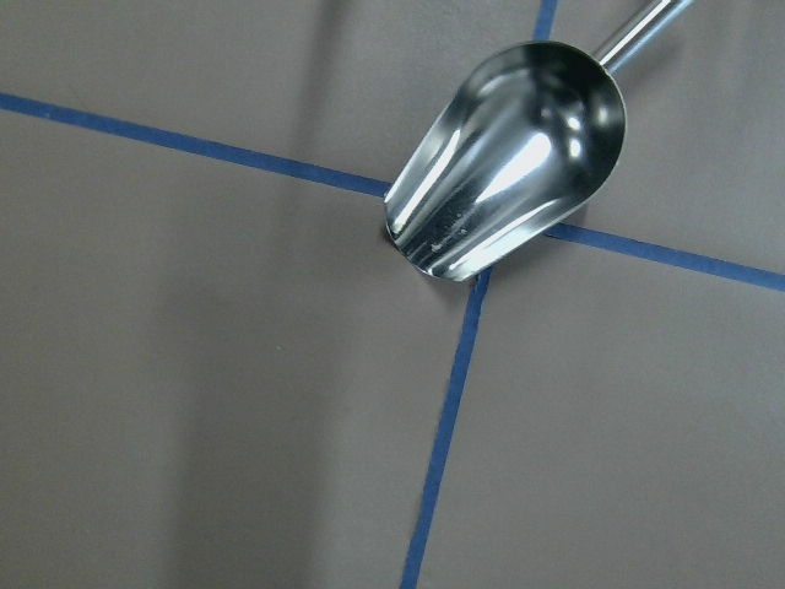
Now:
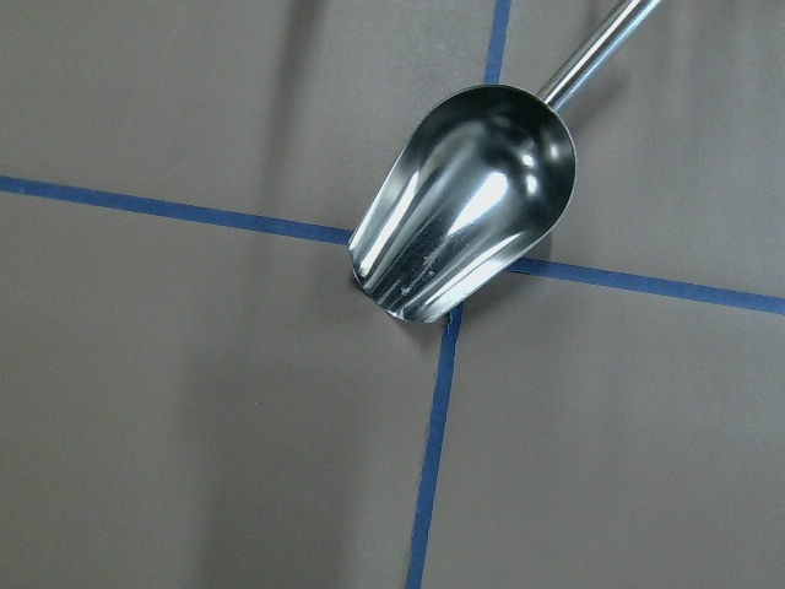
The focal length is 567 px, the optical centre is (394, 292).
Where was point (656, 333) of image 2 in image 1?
[681, 307]
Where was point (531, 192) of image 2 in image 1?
[574, 156]
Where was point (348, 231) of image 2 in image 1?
[385, 183]
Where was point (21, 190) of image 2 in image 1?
[47, 115]
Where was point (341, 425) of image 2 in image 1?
[363, 375]
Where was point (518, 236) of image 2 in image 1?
[557, 200]
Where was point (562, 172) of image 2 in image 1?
[609, 137]
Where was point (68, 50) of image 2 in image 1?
out of view
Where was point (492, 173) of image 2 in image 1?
[535, 134]
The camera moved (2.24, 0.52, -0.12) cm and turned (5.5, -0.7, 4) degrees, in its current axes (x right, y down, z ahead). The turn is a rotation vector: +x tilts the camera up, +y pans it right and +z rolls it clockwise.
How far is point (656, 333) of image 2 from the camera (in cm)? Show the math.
In image 1: (681, 307)
Lens distortion: small
Without the rotation = (681, 307) rotated by (-5.5, 0.7, -4) degrees = (694, 341)
Parallax in x = 694 - 656 = 38 px
Pixels from centre = 694 - 394 = 300 px
Depth = (focal length * move right - pixels from centre * move ahead) / parallax = (567 * 2.24 - 300 * (-0.12)) / 38 = (1270.08 - (-36)) / 38 = 1306.08 / 38 = 34.4 cm
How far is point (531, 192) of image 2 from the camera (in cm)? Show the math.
In image 1: (574, 156)
Lens distortion: small
Without the rotation = (574, 156) rotated by (-5.5, 0.7, -4) degrees = (570, 200)
Parallax in x = 570 - 531 = 39 px
Pixels from centre = 570 - 394 = 176 px
Depth = (focal length * move right - pixels from centre * move ahead) / parallax = (567 * 2.24 - 176 * (-0.12)) / 39 = (1270.08 - (-21.12)) / 39 = 1291.2 / 39 = 33.1 cm
